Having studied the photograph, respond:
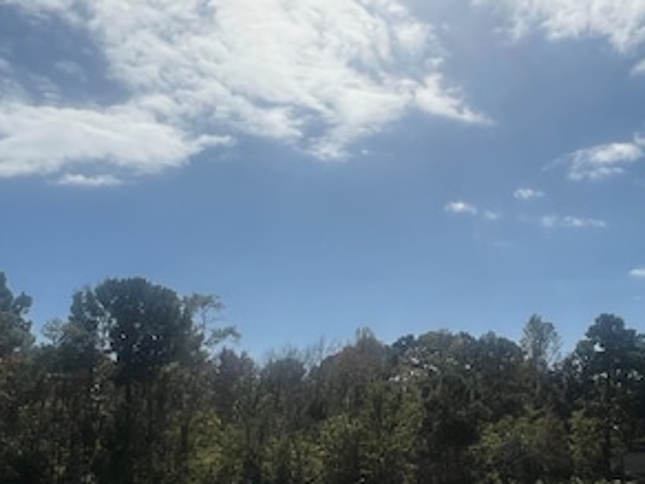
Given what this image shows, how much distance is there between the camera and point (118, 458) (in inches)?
2543

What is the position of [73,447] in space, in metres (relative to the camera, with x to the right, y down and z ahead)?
(-18.13, 15.18, 68.47)

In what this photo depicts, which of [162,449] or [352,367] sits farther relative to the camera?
[352,367]

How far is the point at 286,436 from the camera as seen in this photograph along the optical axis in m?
56.2

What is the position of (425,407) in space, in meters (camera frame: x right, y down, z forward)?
(5.62, 9.10, 49.44)

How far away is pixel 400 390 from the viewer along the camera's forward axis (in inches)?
2123

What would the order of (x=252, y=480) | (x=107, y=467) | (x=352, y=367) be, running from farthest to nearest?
(x=352, y=367) > (x=107, y=467) > (x=252, y=480)

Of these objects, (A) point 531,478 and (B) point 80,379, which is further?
(B) point 80,379

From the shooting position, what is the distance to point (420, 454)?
47.6 meters

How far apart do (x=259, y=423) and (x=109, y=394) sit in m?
17.7

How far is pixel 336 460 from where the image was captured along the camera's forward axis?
48.5 m

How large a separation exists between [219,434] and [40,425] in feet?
53.1

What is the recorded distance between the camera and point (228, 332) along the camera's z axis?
74122 millimetres

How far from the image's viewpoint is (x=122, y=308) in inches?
2790

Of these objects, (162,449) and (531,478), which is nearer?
(531,478)

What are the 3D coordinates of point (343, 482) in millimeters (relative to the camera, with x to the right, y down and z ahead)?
(1085, 12864, 48091)

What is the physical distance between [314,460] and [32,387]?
30.7 m

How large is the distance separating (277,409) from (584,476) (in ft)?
84.9

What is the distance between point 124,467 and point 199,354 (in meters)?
11.7

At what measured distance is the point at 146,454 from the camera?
64.4 meters

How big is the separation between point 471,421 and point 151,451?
2623cm

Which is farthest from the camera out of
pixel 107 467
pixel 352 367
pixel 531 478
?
pixel 352 367

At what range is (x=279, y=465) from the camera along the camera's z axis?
53051 mm
